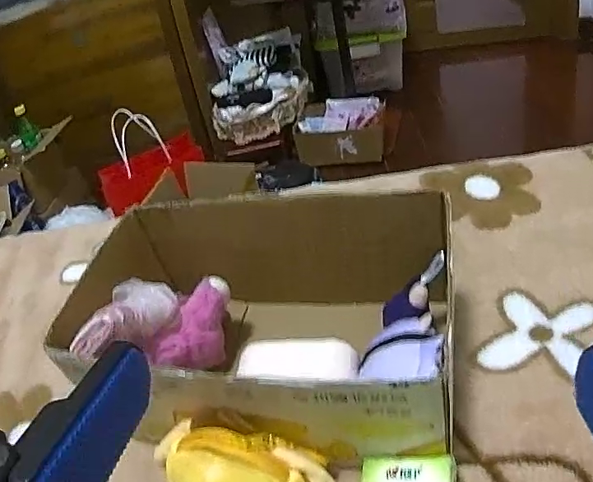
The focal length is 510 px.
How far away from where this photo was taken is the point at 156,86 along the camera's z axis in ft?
4.798

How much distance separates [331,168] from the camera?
1352 millimetres

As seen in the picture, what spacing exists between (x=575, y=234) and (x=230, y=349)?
0.304 meters

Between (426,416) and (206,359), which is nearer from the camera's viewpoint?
(426,416)

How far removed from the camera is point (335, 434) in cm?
26.4

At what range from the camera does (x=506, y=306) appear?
35.9 centimetres

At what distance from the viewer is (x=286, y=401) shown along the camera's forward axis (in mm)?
246

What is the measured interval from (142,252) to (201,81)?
1109 mm

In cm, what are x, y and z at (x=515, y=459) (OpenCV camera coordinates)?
(12.7, 13.5, 26.7)

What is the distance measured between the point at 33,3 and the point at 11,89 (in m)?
0.299

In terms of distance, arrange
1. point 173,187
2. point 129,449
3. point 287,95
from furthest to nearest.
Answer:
point 287,95 → point 173,187 → point 129,449

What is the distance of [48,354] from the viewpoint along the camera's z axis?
0.286 metres

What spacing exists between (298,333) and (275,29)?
136.1cm

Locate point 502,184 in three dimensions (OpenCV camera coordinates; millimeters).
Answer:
(199, -53, 463)

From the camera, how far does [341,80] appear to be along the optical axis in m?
1.532

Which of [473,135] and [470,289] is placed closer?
[470,289]

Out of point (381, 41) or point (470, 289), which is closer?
point (470, 289)

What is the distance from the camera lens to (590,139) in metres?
1.291

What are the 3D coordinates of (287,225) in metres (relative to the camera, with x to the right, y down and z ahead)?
(-0.006, -0.011, 0.359)

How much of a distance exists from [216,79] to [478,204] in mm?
1160

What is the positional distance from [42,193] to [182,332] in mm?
1030

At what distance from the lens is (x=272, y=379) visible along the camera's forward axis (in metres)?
0.234

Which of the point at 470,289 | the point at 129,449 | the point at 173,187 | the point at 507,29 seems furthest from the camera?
the point at 507,29
